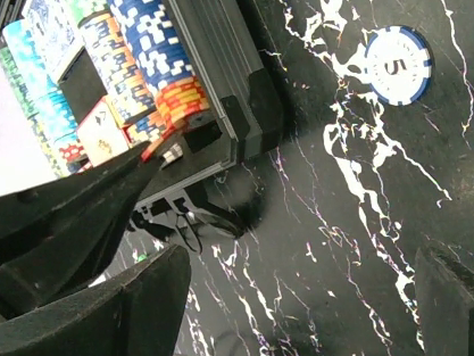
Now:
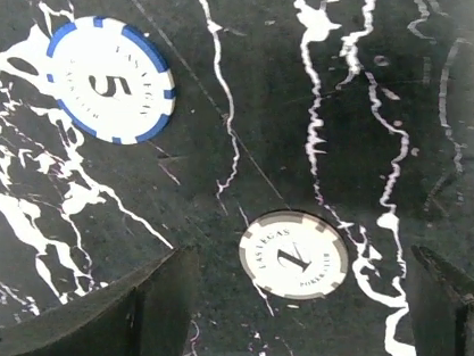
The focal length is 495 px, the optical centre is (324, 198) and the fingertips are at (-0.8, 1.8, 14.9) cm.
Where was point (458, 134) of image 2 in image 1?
out of view
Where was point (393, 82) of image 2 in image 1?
out of view
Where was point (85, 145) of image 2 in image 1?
[385, 113]
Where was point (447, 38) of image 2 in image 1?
out of view
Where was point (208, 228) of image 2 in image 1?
[459, 163]
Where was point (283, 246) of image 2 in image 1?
out of view
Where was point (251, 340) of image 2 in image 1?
out of view
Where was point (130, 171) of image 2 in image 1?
[409, 126]
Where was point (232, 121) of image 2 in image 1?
[466, 74]
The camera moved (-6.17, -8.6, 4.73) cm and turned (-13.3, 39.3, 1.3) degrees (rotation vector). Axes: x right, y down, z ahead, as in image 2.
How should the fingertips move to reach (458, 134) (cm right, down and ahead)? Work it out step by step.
Same point in image 1: out of view, so can't triangulate
Depth ≈ 14.7 cm
Right of the camera = (x − centre x) × depth / focal length = (458 − 324) × 14.7 / 495 = 4.0 cm
Down from the camera = (y − centre y) × depth / focal length = (134 − 198) × 14.7 / 495 = -1.9 cm
From the fingertips = (right, down, depth) − fingertips = (4.0, -1.9, 14.7) − (-0.8, 1.8, 14.9) = (4.8, -3.7, -0.2) cm
Is that point where the fingertips would close? no
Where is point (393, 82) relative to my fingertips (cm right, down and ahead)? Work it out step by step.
Same point in image 1: out of view, so can't triangulate
Depth ≈ 14.0 cm
Right of the camera = (x − centre x) × depth / focal length = (393 − 324) × 14.0 / 495 = 2.0 cm
Down from the camera = (y − centre y) × depth / focal length = (82 − 198) × 14.0 / 495 = -3.3 cm
From the fingertips = (right, down, depth) − fingertips = (2.0, -3.3, 14.0) − (-0.8, 1.8, 14.9) = (2.8, -5.1, -0.9) cm
Is that point where the fingertips would close? no
